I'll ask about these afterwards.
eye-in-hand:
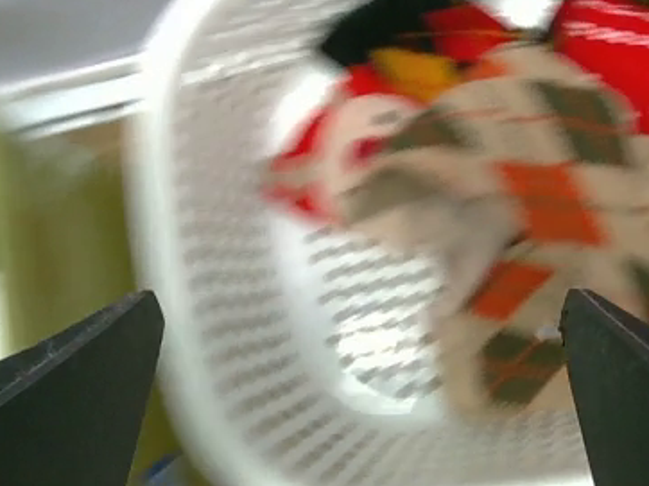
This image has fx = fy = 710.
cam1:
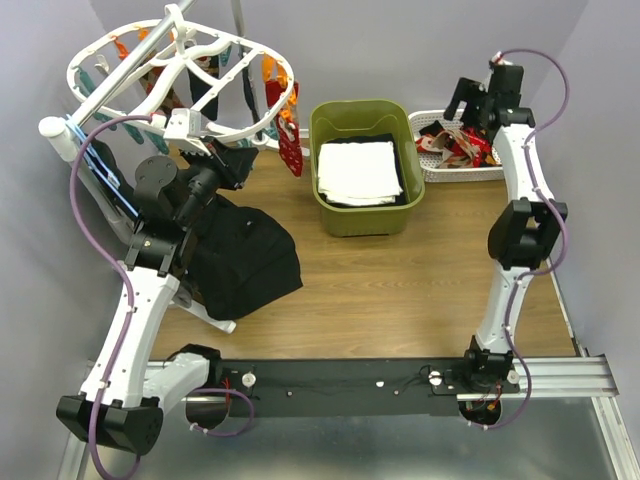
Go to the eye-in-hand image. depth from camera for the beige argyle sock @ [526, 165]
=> 0.291 metres
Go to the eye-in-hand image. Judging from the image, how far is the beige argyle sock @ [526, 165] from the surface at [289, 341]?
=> 0.144 metres
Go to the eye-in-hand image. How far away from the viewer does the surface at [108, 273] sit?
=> 0.304 metres
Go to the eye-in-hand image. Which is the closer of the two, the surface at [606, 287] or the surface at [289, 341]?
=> The surface at [606, 287]
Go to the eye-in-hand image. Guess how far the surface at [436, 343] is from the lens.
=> 0.327 metres
